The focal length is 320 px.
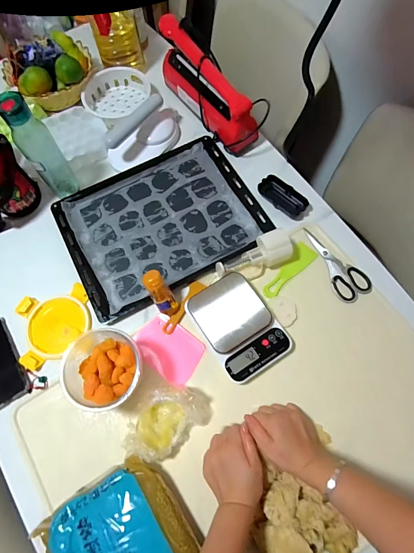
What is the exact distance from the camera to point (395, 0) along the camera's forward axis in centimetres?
78.0

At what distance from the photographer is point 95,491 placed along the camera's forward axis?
0.47 meters

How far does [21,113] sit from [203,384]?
558mm

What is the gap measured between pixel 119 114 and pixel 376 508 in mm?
908

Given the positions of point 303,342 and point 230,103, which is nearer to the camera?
point 303,342

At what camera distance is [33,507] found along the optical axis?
0.50 meters

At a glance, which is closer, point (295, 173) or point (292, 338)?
point (292, 338)

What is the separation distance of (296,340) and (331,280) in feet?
0.46

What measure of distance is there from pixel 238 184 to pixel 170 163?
0.550 feet

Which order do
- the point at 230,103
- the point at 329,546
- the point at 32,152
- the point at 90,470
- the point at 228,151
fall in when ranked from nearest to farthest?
the point at 329,546, the point at 90,470, the point at 32,152, the point at 230,103, the point at 228,151

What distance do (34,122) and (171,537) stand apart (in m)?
0.70

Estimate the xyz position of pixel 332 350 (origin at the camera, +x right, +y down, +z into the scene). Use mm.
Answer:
(232, 136, 593)

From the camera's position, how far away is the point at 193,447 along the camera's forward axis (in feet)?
1.74

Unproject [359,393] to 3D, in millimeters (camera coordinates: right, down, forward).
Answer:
(268, 205, 565)

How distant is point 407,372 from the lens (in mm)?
569

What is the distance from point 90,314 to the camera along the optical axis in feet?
2.05

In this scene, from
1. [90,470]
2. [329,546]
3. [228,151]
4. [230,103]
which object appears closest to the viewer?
[329,546]

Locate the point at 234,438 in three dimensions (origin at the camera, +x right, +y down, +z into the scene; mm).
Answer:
(43, 252, 495)

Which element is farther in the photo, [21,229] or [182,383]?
[21,229]

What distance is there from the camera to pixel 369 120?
0.73 metres

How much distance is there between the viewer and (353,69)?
36.66 inches

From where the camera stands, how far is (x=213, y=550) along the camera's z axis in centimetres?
36.3

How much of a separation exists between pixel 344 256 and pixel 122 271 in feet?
1.47
